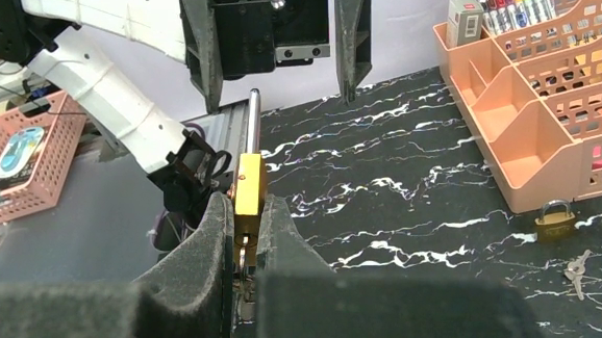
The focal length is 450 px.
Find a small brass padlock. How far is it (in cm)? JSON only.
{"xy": [556, 227], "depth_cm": 46.0}
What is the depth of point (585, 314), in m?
0.41
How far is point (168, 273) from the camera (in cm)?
8.2
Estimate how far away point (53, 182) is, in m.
0.89
